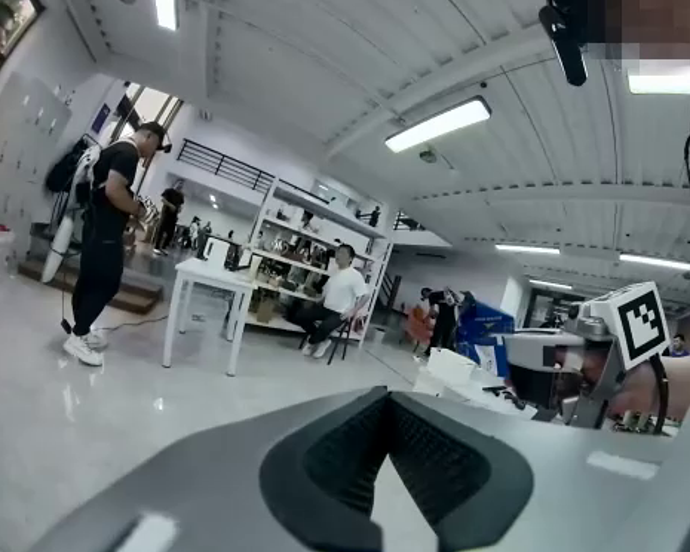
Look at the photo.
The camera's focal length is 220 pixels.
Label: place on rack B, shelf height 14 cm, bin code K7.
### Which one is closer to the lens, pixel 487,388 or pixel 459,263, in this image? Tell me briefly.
Pixel 487,388 is nearer.

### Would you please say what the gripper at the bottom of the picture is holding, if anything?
Nothing that can be seen.

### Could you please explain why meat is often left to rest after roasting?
Resting lets the juices settle back through the meat, so less runs out when it is carved.

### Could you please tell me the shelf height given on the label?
The shelf height on the label is 14 cm.

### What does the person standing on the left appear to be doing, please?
Standing and looking down.

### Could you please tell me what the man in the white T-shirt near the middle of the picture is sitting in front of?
He is sitting in front of a white shelving unit with items on it.

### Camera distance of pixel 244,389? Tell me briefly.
It's 1.56 m away.

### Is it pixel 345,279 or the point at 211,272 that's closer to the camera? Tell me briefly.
The point at 211,272 is closer.

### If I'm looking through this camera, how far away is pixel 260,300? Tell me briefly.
It's 2.97 m away.

